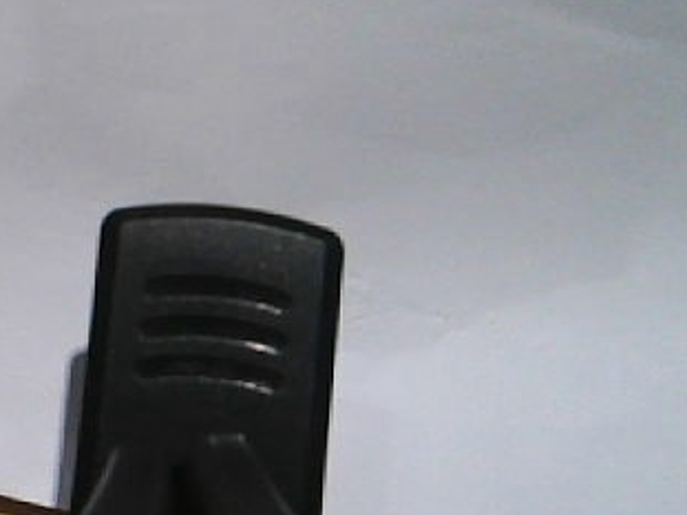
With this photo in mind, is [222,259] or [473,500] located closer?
[222,259]

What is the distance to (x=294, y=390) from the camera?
131mm

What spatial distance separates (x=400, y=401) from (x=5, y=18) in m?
0.126

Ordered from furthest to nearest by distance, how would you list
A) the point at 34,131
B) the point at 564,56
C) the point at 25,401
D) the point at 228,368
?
the point at 564,56 > the point at 34,131 > the point at 25,401 > the point at 228,368

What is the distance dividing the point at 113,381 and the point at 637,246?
0.499 ft

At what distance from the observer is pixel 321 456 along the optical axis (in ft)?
0.440

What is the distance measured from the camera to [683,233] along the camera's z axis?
0.252m

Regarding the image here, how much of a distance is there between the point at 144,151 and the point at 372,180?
51 mm

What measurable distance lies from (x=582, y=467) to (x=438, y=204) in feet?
0.204

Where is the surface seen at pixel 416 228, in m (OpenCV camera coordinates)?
(0.015, -0.006, 0.242)

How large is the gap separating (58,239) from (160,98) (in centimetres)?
4.2

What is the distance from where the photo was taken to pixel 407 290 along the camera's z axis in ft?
0.774

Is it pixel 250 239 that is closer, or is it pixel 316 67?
pixel 250 239

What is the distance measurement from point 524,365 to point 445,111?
0.062 metres

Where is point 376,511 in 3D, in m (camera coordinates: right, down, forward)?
(0.006, 0.049, 0.215)

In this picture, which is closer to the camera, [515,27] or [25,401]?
[25,401]

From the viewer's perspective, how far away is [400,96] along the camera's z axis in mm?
256

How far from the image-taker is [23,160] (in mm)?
233

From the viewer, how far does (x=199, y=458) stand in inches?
4.29

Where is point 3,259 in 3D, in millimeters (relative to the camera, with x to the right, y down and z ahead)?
(-72, 1, 223)

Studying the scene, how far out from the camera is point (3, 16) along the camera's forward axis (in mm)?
248

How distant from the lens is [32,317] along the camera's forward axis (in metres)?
0.219

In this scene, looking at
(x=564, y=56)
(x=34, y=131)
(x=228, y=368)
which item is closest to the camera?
(x=228, y=368)
